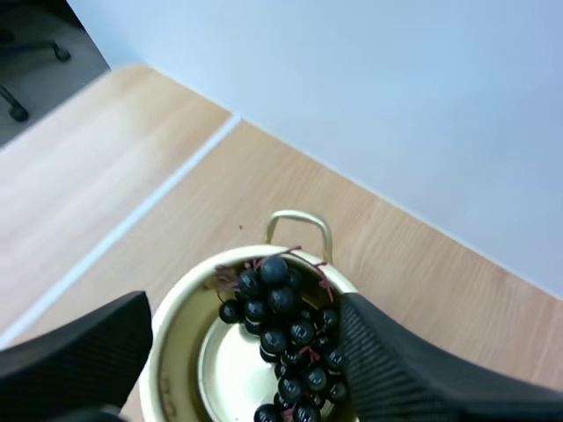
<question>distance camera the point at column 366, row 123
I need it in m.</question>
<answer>0.294 m.</answer>
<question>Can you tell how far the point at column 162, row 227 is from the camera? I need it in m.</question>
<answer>0.364 m.</answer>
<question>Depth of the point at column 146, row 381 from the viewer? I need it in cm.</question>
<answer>22.6 cm.</answer>
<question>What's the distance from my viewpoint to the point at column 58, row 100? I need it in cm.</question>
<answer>146.2 cm.</answer>
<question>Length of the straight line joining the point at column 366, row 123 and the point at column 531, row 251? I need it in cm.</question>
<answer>17.4 cm.</answer>
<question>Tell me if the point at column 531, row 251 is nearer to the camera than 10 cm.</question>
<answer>No.</answer>
